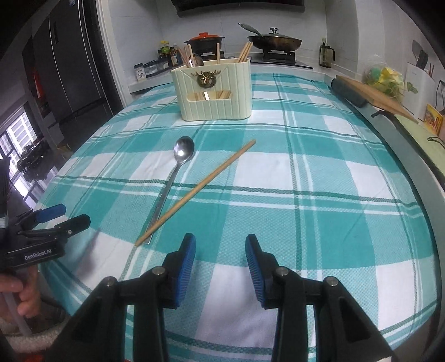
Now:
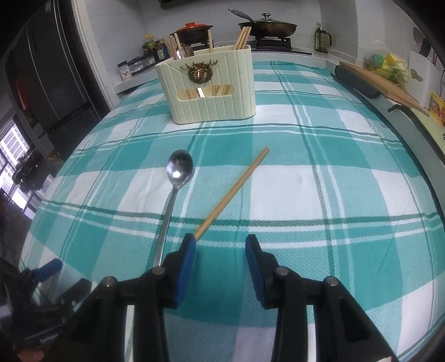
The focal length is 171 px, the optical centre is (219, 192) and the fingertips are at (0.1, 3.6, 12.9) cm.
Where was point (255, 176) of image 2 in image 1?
[242, 159]
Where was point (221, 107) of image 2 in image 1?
[221, 109]
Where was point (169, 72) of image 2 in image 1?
[182, 77]
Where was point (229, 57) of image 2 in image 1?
[230, 68]
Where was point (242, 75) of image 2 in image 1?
[240, 83]
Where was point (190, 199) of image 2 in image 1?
[189, 171]
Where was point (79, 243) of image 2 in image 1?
[91, 204]
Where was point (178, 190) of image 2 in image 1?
[180, 166]
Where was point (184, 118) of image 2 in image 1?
[191, 115]
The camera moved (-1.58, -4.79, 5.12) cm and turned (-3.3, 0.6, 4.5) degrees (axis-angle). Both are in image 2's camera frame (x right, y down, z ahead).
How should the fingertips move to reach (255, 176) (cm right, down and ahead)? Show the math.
Same point in image 1: (242, 159)
Lens distortion: small
Corrected for the turn = (242, 159) rotated by (3.3, -0.6, -4.5) degrees = (237, 147)
Parallax in y = 147 − 176 = -29 px
Pixels from centre = 147 − 192 = -45 px
Depth = (focal length × move down − pixels from centre × move ahead) ÷ parallax = (171 × (-4.79) − (-45) × 5.12) ÷ (-29) = (-819.09 − (-230.4)) ÷ (-29) = -588.69 ÷ (-29) = 20.3 cm
Right of the camera = (x − centre x) × depth ÷ focal length = (255 − 219) × 20.3 ÷ 171 = 4.3 cm
Down from the camera = (y − centre y) × depth ÷ focal length = (176 − 192) × 20.3 ÷ 171 = -1.9 cm
Offset = (right, down, depth) − fingertips = (4.3, -1.9, 20.3) − (0.1, 3.6, 12.9) = (4.2, -5.5, 7.4) cm
Between the fingers? no
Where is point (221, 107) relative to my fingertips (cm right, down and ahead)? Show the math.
Same point in image 1: (221, 109)
Lens distortion: too large to triangulate
Depth ≈ 26.4 cm
Right of the camera ≈ 0.3 cm
Down from the camera ≈ -14.3 cm
Offset = (right, down, depth) − fingertips = (0.3, -14.3, 26.4) − (0.1, 3.6, 12.9) = (0.2, -17.9, 13.5) cm
Between the fingers? no
